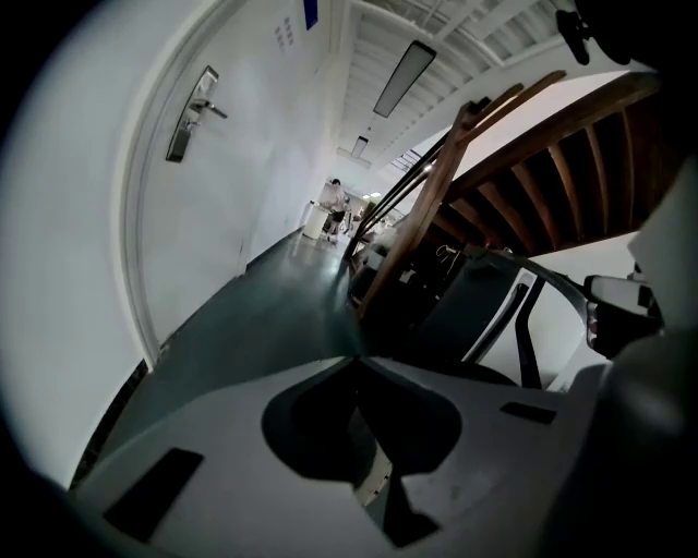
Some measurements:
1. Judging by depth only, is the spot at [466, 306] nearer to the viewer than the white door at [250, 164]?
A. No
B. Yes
B
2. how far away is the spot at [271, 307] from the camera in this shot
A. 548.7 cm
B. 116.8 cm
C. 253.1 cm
B
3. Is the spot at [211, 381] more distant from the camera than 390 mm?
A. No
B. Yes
B
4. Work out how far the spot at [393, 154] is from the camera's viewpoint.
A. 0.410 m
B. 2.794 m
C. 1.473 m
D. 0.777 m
B
